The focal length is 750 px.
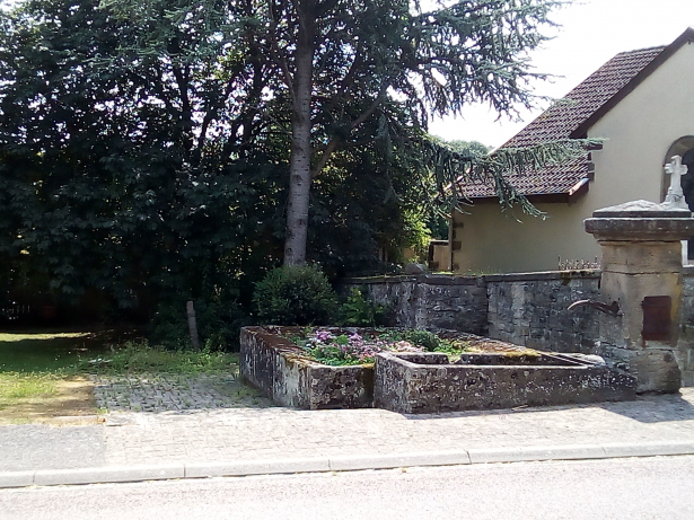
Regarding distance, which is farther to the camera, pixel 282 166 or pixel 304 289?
pixel 282 166

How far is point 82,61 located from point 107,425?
12.1m

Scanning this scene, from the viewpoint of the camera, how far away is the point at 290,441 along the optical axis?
724cm

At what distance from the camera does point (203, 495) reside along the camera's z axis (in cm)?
582

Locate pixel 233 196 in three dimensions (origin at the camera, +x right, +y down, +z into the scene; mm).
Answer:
(-2648, -1469, 17486)

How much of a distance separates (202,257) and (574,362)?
11.1m

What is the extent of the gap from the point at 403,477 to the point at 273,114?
15188 millimetres

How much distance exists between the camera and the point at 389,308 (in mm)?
16703

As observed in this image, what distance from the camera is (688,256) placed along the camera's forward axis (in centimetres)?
1767

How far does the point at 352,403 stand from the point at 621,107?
12.8m

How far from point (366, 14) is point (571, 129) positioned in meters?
7.24

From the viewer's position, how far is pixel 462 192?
768 inches

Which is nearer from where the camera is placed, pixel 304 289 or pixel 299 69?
pixel 304 289

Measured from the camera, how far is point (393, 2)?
16.6 meters

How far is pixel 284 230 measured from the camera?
60.9 ft

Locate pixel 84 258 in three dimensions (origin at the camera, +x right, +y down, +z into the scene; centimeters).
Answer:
(-615, -3, 1762)

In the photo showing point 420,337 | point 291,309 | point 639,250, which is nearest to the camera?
point 639,250

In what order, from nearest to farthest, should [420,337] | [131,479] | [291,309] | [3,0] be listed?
[131,479]
[420,337]
[291,309]
[3,0]

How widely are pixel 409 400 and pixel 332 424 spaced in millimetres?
973

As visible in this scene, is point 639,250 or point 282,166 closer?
point 639,250

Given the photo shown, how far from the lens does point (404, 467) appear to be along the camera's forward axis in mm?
6570

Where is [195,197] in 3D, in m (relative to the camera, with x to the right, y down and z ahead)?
(-3.47, -1.42, 17.25)

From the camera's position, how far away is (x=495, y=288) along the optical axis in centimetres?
1483
